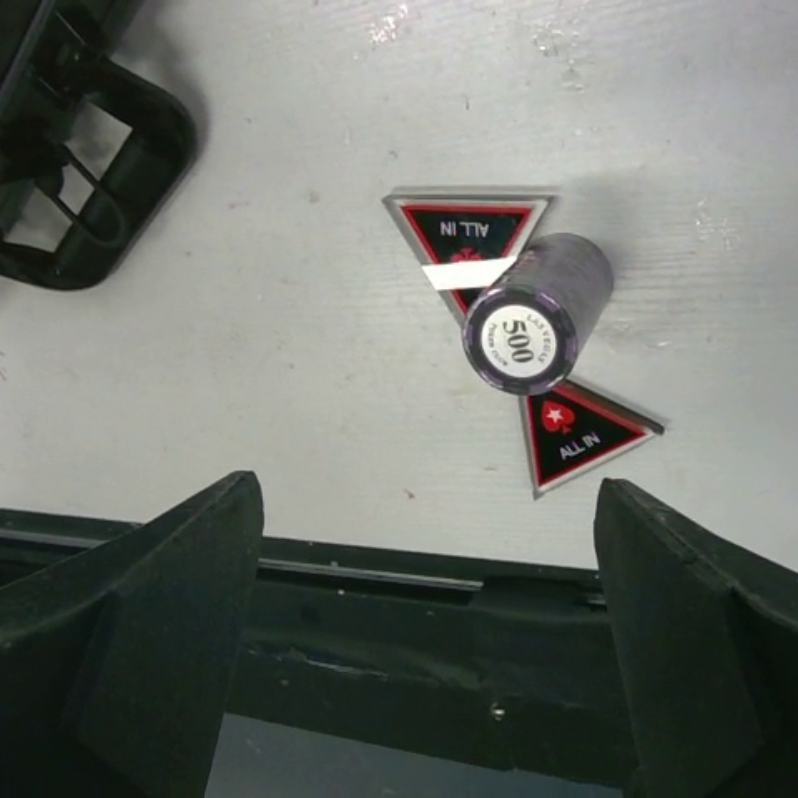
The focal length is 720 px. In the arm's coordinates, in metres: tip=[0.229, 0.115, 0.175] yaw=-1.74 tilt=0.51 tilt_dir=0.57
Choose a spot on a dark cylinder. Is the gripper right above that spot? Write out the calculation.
Dark cylinder: pixel (531, 320)
Going straight down, the gripper lands at: (543, 311)
Offset right in the picture ≈ -0.003 m
Offset up in the picture ≈ -0.004 m
Picture right, in the arm's axes = (cos(yaw), sin(yaw)) = (cos(-1.74), sin(-1.74)) = (-0.168, -0.986)
Picture up, in the arm's axes = (-sin(yaw), cos(yaw)) = (0.986, -0.168)
Move = offset right × picture right + offset up × picture up = -0.003 × (-0.168, -0.986) + (-0.004) × (0.986, -0.168) = (-0.003, 0.004) m
Goal = tip + move = (0.229, 0.115) + (-0.003, 0.004) = (0.226, 0.119) m
Length of the move = √((-0.003)² + 0.004²) = 0.005 m
Lined up (within 0.02 m)? 0.005 < 0.02, so yes
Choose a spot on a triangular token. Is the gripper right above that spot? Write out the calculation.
Triangular token: pixel (463, 223)
Going straight down, the gripper lands at: (543, 311)
Offset right in the picture ≈ -0.048 m
Offset up in the picture ≈ 0.008 m
Picture right, in the arm's axes = (cos(yaw), sin(yaw)) = (cos(-1.74), sin(-1.74)) = (-0.168, -0.986)
Picture up, in the arm's axes = (-sin(yaw), cos(yaw)) = (0.986, -0.168)
Move = offset right × picture right + offset up × picture up = -0.048 × (-0.168, -0.986) + 0.008 × (0.986, -0.168) = (0.016, 0.046) m
Goal = tip + move = (0.229, 0.115) + (0.016, 0.046) = (0.245, 0.161) m
Length of the move = √(0.016² + 0.046²) = 0.049 m
Lined up (within 0.02 m)? 0.049 ≥ 0.02, so no
